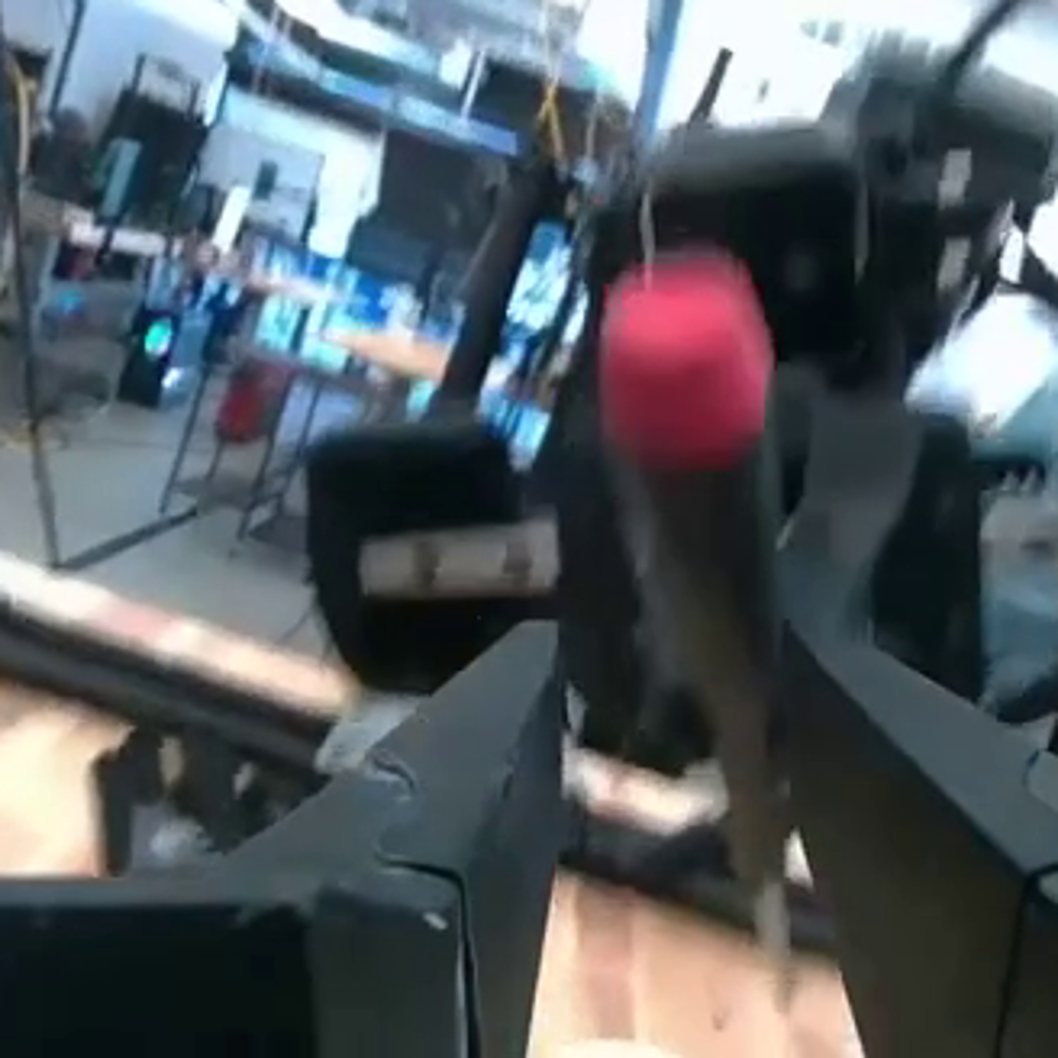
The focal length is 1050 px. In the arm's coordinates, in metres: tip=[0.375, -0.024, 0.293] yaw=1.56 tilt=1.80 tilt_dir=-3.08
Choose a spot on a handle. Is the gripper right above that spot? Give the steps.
Handle: pixel (704, 656)
Going straight down, the gripper lands at: (689, 670)
Error right in the picture ≈ 0.001 m
Error up in the picture ≈ 0.003 m
Picture right, in the arm's axes = (cos(yaw), sin(yaw)) = (cos(1.56), sin(1.56)) = (0.011, 1.000)
Picture up, in the arm's axes = (-sin(yaw), cos(yaw)) = (-1.000, 0.011)
Move = error right * picture right + error up * picture up = 0.001 * (0.011, 1.000) + 0.003 * (-1.000, 0.011) = (-0.003, 0.001) m
Goal = tip + move = (0.375, -0.024) + (-0.003, 0.001) = (0.372, -0.023) m
Length of the move = sqrt((-0.003)^2 + 0.001^2) = 0.003 m
Lined up (within 0.02 m)? 0.003 < 0.02, so yes
